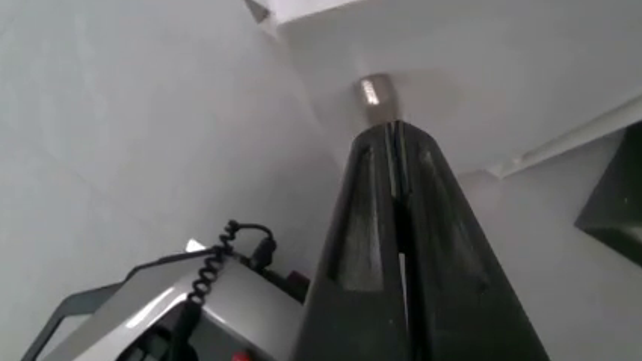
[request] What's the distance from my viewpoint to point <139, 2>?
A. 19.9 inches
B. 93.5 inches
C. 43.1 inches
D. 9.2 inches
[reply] C
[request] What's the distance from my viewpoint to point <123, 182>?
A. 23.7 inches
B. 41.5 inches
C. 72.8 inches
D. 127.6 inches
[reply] B
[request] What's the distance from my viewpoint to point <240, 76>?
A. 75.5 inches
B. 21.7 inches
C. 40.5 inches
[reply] C
